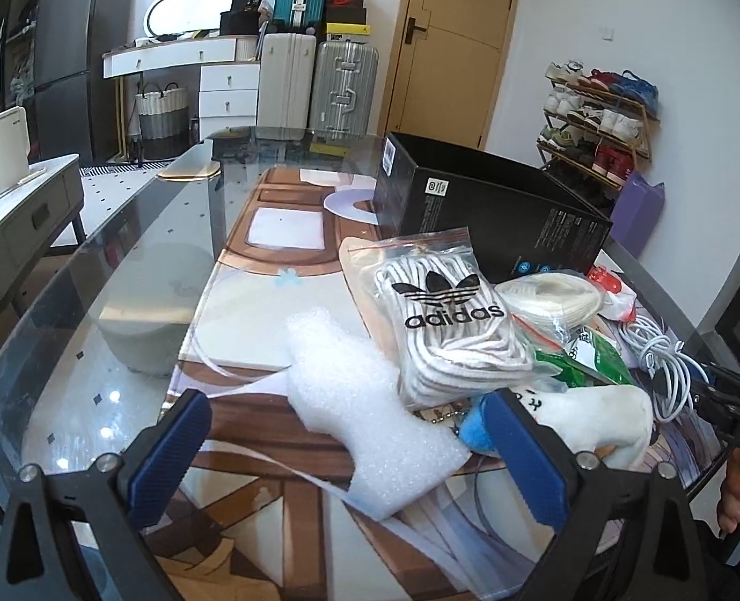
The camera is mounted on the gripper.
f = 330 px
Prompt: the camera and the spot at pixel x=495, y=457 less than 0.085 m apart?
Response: No.

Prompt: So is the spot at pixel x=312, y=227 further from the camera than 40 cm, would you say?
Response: No.

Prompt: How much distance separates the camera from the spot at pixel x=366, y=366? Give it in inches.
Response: Approximately 4.8 in.

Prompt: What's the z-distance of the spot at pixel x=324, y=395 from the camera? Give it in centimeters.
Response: Somewhere near 11.2 cm.

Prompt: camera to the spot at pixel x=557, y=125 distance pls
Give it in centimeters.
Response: About 157.4 cm.

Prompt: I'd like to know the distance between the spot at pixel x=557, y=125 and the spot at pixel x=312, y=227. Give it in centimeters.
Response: Best guess: 205.7 cm.

